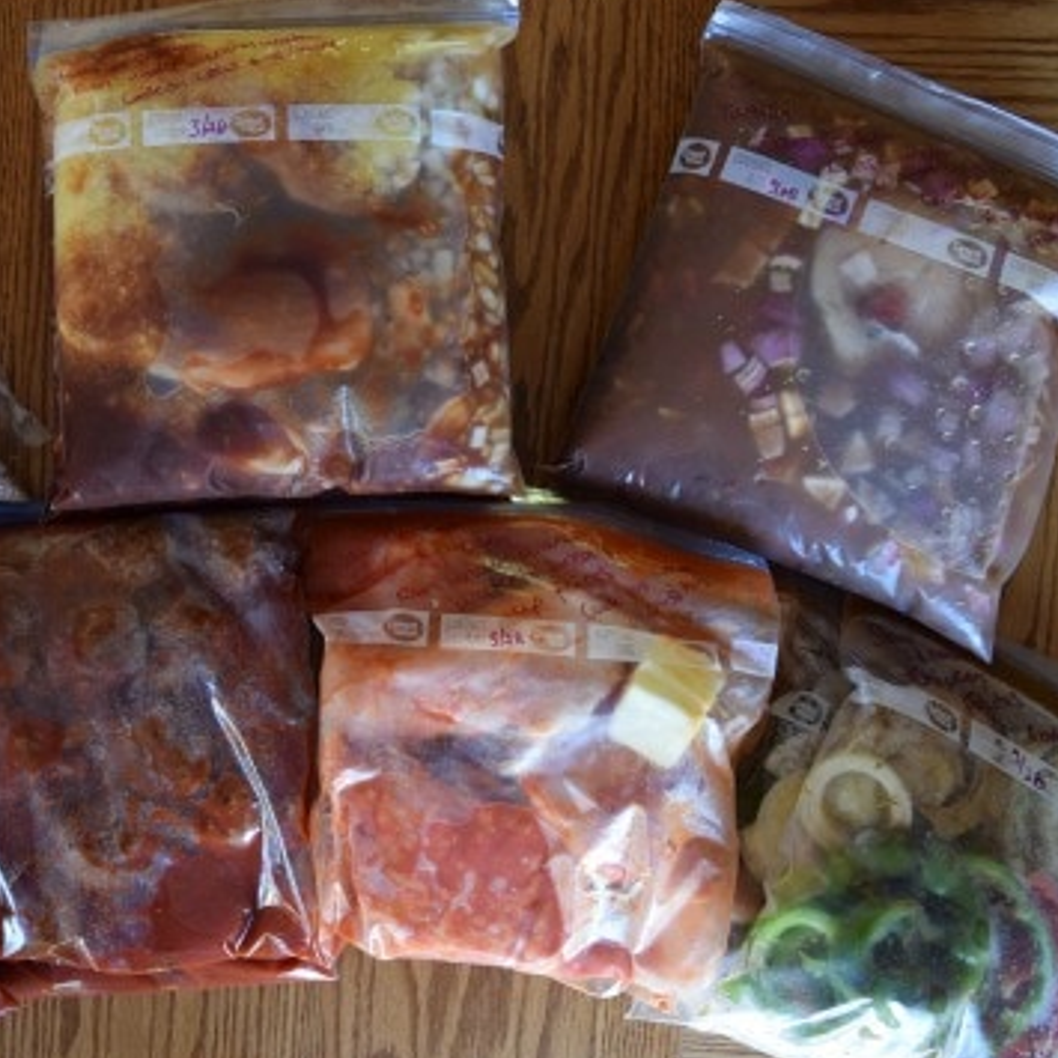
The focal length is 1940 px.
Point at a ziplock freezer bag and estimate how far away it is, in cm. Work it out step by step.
Position in the image: (859, 320)
Opposite edges: (841, 582), (877, 64)
Span in pixels = sqrt((877 - 841)**2 + (582 - 64)**2) = 519 px
Physical span ~ 27.7 cm
Distance = focal length * physical span / span in pixels = 1940 * 27.7 / 519 = 103.5 cm
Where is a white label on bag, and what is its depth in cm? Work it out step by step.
Position in the image: (788, 186)
Opposite edges: (725, 162), (853, 210)
Span in pixels = sqrt((853 - 725)**2 + (210 - 162)**2) = 137 px
Physical span ~ 7.3 cm
Distance = focal length * physical span / span in pixels = 1940 * 7.3 / 137 = 103.4 cm
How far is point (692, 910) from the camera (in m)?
0.996
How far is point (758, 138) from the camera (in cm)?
104.6
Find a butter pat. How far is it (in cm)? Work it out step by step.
Position in the image: (666, 701)
Opposite edges: (639, 752), (695, 648)
Span in pixels = sqrt((695 - 639)**2 + (752 - 648)**2) = 118 px
Physical span ~ 6.1 cm
Distance = focal length * physical span / span in pixels = 1940 * 6.1 / 118 = 100.3 cm
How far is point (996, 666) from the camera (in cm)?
107.9
